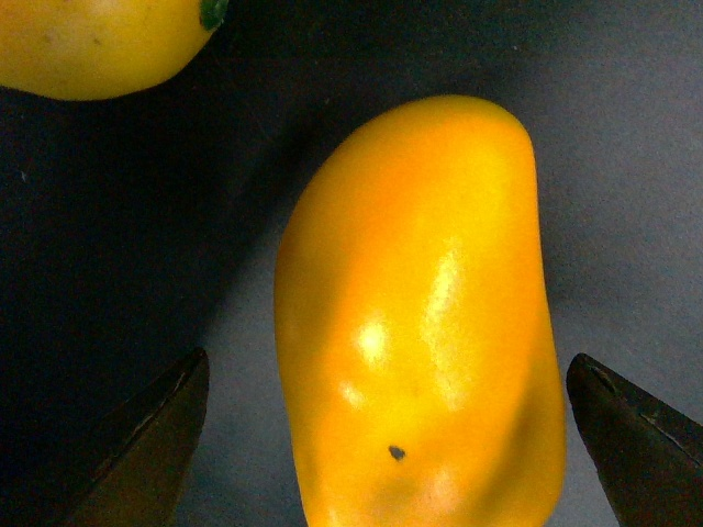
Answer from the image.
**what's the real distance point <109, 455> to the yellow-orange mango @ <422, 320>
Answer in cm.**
5.4

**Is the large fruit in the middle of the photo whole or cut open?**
The part of the fruit in view looks whole and uncut.

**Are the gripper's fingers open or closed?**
Open

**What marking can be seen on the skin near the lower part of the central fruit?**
There is a small dark spot on its skin.

